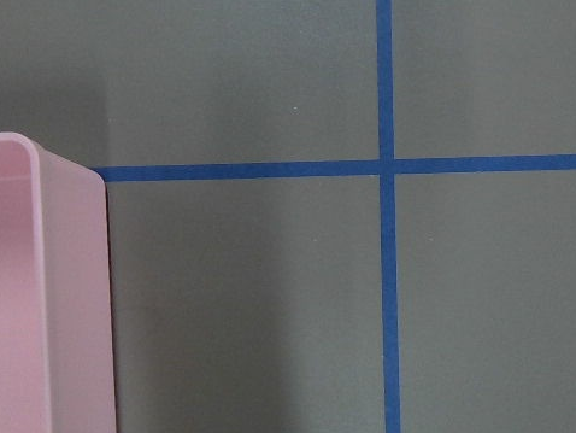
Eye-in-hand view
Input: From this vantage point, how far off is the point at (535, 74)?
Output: Around 35.9 centimeters
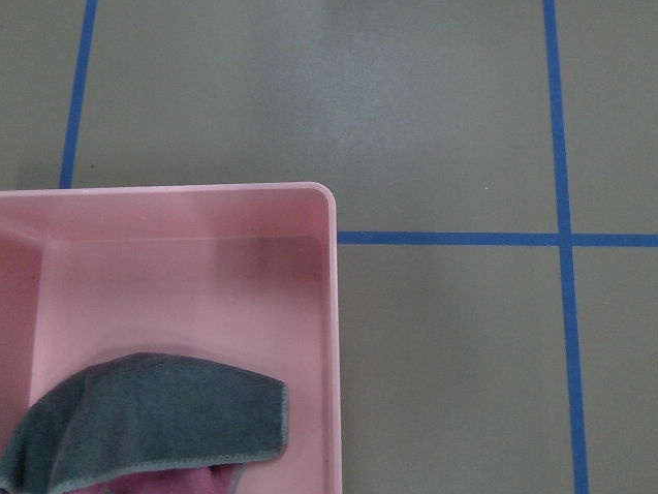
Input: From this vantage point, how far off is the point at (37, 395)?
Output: Around 35.1 centimeters
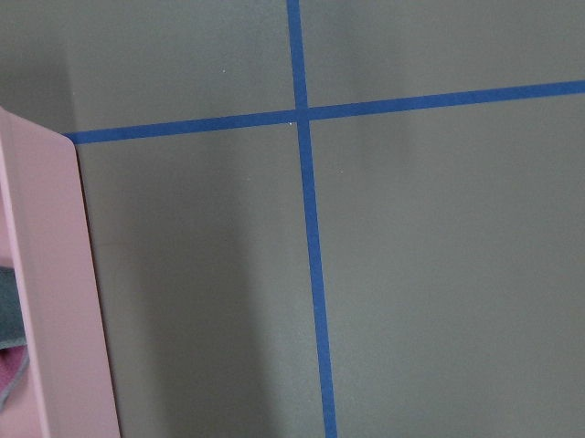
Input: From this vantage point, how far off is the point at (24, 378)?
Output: Around 35.7 centimeters
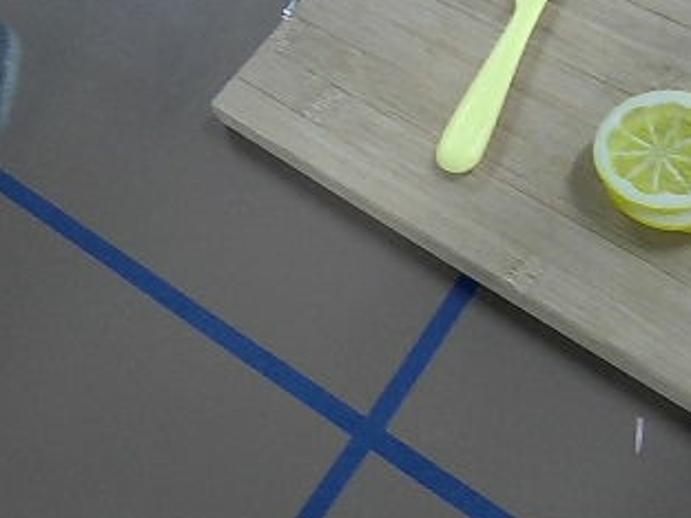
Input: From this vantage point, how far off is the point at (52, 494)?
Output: Around 46.4 centimeters
